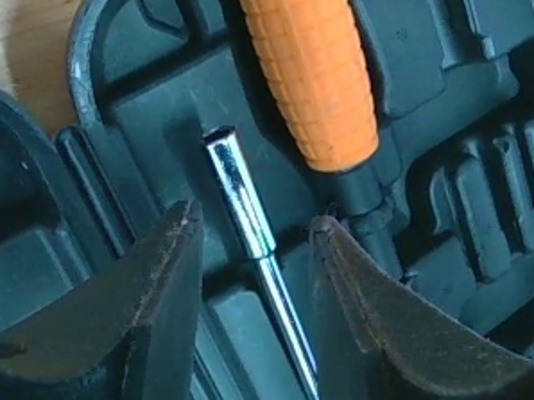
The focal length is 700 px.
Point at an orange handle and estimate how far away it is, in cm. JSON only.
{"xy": [294, 4], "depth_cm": 16.7}
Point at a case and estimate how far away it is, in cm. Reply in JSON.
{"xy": [499, 212], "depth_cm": 22.1}
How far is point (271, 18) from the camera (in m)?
0.17
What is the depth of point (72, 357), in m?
0.07
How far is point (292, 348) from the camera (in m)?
0.19
